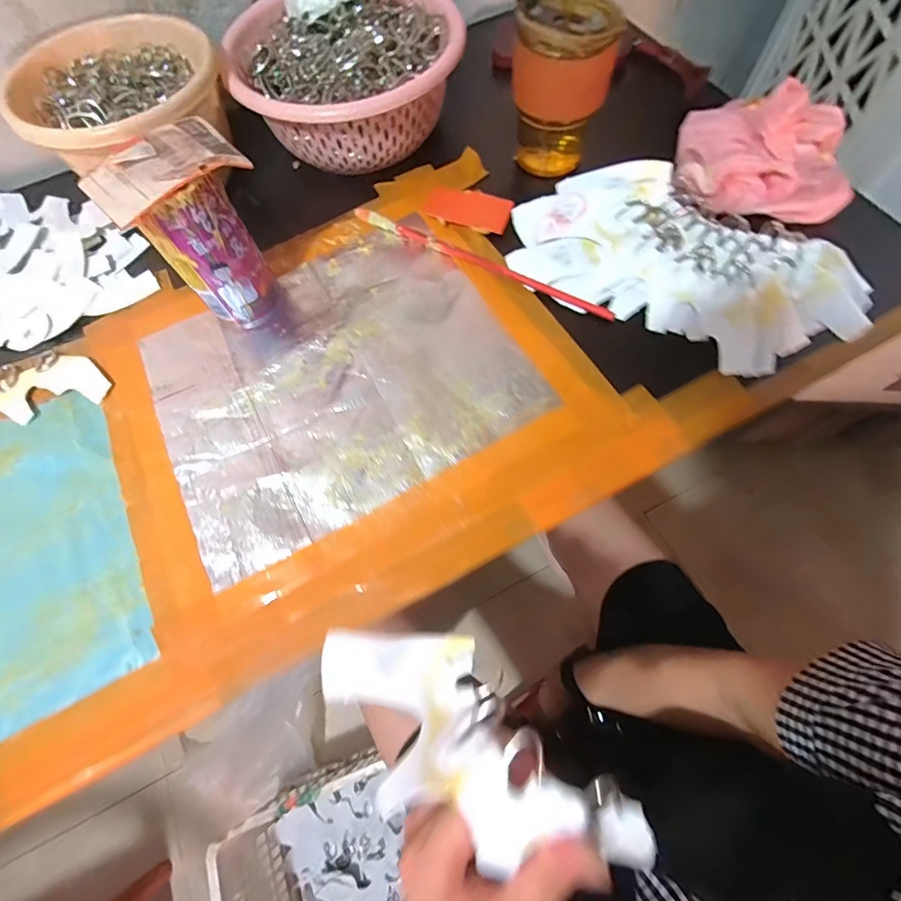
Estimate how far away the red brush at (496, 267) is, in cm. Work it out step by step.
Opposite edges: (355, 211), (615, 320)
Physical span parallel to the image plane ≈ 25.4 cm
Span in the image = √((615 - 355)² + (320 - 211)²) = 282 px
Focal length ≈ 430 px
Distance = focal length × physical span / span in the image = 430 × 25.4 / 282 = 38.7 cm
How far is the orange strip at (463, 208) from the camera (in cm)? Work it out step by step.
Opposite edges: (427, 196), (509, 221)
Physical span parallel to the image plane ≈ 8.3 cm
Span in the image = √((509 - 427)² + (221 - 196)²) = 86 px
Distance = focal length × physical span / span in the image = 430 × 8.3 / 86 = 41.5 cm
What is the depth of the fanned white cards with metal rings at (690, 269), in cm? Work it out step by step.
Opposite edges: (545, 195), (844, 341)
Physical span parallel to the image plane ≈ 28.1 cm
Span in the image = √((844 - 545)² + (341 - 195)²) = 333 px
Distance = focal length × physical span / span in the image = 430 × 28.1 / 333 = 36.3 cm
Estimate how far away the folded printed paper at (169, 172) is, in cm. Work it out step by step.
Opposite edges: (94, 203), (226, 139)
Physical span parallel to the image plane ≈ 9.7 cm
Span in the image = √((226 - 94)² + (203 - 139)²) = 147 px
Distance = focal length × physical span / span in the image = 430 × 9.7 / 147 = 28.4 cm
